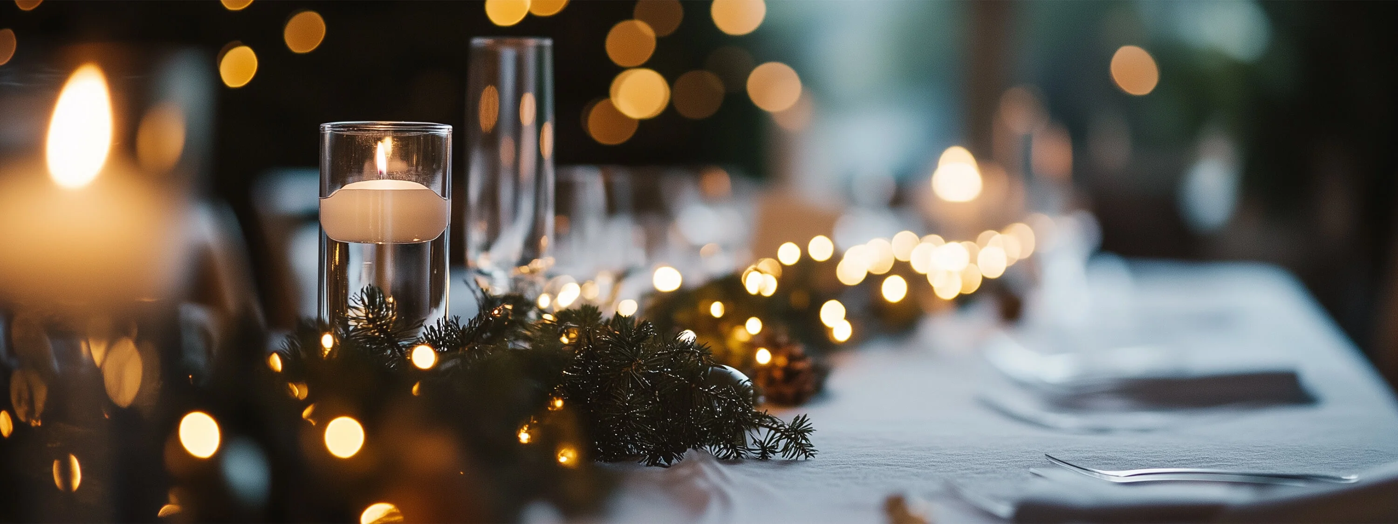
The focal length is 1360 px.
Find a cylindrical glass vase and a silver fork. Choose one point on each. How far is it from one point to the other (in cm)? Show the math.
Cylindrical glass vase: pixel (510, 164), depth ~ 93.9 cm
Silver fork: pixel (1198, 475), depth ~ 72.3 cm
Gap in the image plane ~ 43.4 cm
Depth gap = 93.9 - 72.3 = 21.6 cm
Total distance = sqrt(gap in the image plane**2 + depth gap**2) = sqrt(43.4**2 + 21.6**2) = 48.5 cm
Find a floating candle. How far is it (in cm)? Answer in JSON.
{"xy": [383, 213], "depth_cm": 74.8}
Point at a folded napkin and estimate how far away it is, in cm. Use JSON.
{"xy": [1147, 377], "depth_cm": 100.6}
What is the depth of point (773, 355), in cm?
90.2
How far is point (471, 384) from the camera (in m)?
0.68
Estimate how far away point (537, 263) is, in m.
0.95
